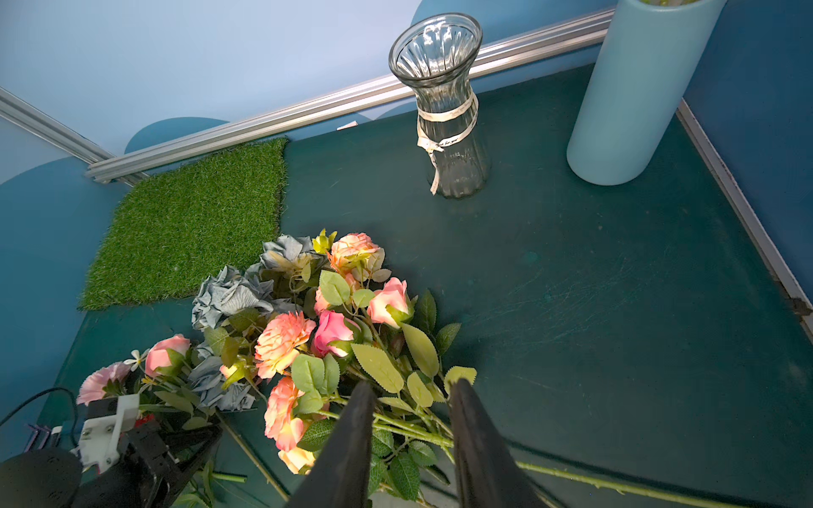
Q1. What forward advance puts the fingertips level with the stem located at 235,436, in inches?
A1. About 7.1 inches.

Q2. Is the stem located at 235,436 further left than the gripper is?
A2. Yes.

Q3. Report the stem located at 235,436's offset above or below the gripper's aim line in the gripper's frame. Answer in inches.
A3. Down by 12.7 inches.

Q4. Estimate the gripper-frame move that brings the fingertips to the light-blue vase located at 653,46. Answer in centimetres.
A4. Right by 20.5 centimetres, then up by 11.8 centimetres, then forward by 22.6 centimetres.

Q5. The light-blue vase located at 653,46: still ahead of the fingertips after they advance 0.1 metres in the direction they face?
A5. Yes.

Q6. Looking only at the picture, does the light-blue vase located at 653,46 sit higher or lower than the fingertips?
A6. Higher.

